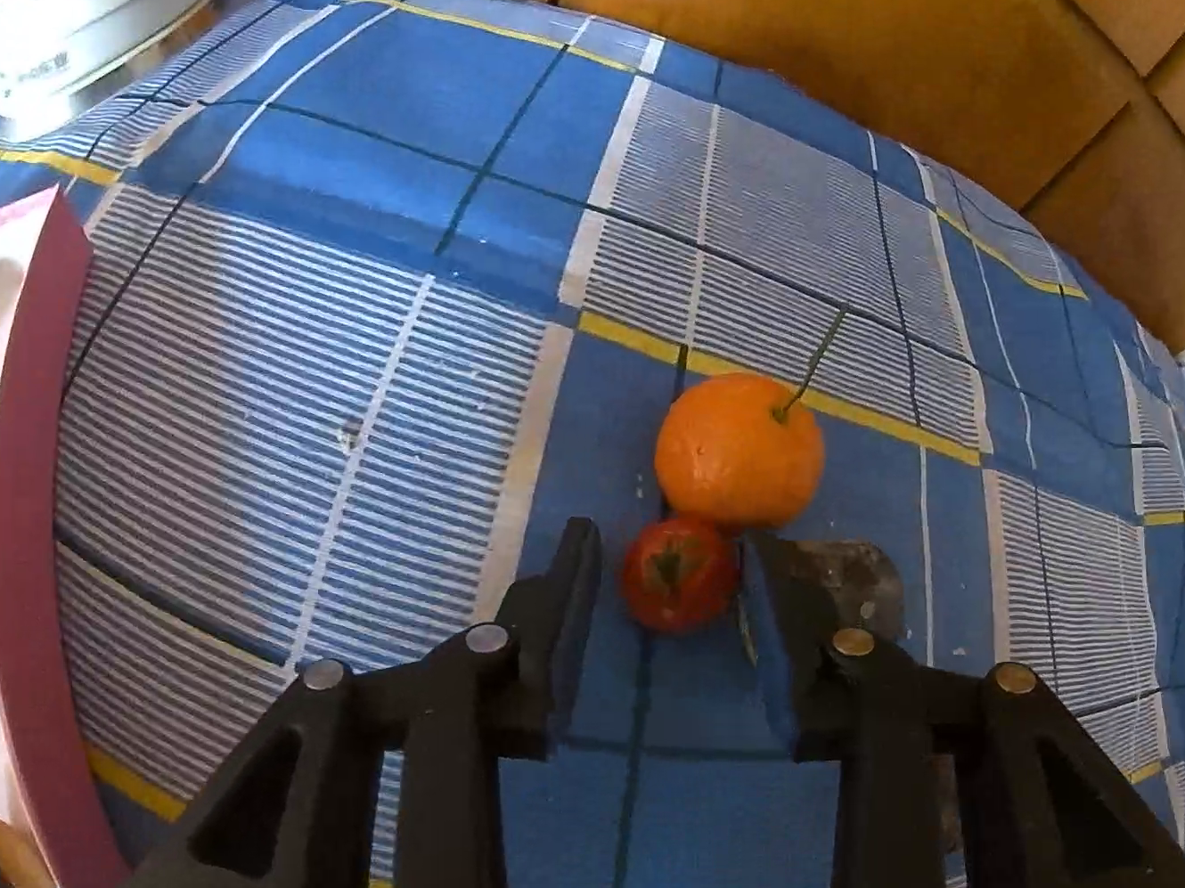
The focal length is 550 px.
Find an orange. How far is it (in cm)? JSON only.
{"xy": [732, 464], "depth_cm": 12.0}
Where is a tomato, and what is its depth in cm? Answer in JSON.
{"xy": [678, 573], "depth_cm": 10.9}
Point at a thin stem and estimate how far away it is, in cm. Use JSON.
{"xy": [782, 411], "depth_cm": 12.5}
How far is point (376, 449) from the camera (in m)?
0.12
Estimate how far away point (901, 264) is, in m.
0.24
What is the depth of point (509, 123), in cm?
18.5
